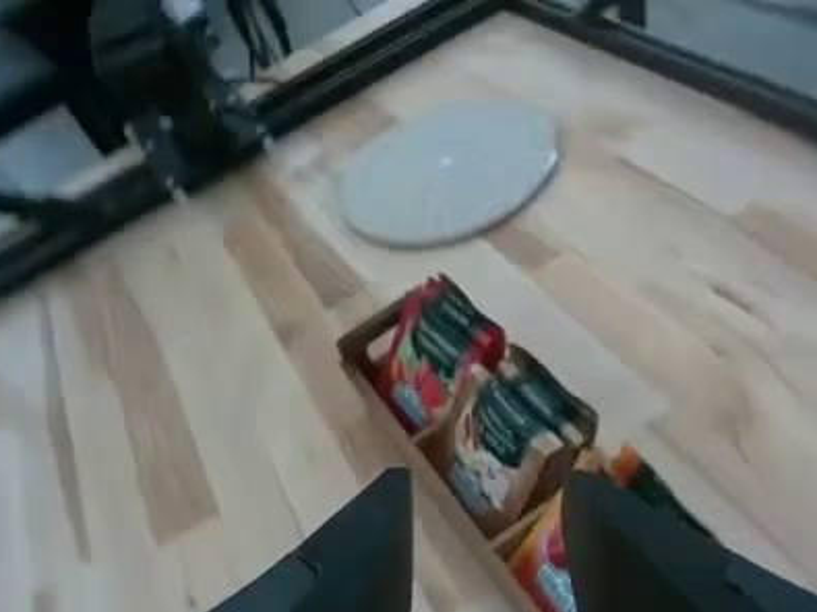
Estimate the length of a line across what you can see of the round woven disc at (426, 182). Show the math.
Actual size: about 19.1 cm
Opposite edges: (343, 213), (555, 136)
Size in the image = sqrt((555 - 343)^2 + (213 - 136)^2) = 226 px
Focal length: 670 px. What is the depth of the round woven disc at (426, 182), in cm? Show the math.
Depth = focal length * actual size / size in the image = 670 * 19.1 / 226 = 56.6 cm
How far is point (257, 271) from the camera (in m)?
0.58
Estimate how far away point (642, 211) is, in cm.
48.7
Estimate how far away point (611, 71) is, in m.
0.61
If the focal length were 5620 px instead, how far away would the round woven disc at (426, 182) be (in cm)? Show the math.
Depth = focal length * actual size / size in the image = 5620 * 19.1 / 226 = 475.0 cm
